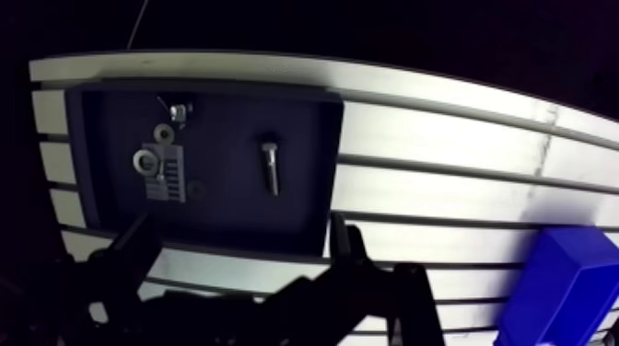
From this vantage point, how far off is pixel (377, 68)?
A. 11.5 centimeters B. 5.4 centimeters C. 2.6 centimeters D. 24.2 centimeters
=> D
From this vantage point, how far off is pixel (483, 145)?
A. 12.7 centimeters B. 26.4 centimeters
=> B
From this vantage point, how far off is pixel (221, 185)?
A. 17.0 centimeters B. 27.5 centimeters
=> B
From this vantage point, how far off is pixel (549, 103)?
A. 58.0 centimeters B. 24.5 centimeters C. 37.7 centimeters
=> B
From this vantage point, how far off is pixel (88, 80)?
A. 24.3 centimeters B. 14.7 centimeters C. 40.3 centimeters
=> A
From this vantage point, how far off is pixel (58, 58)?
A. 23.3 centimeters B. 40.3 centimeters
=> A
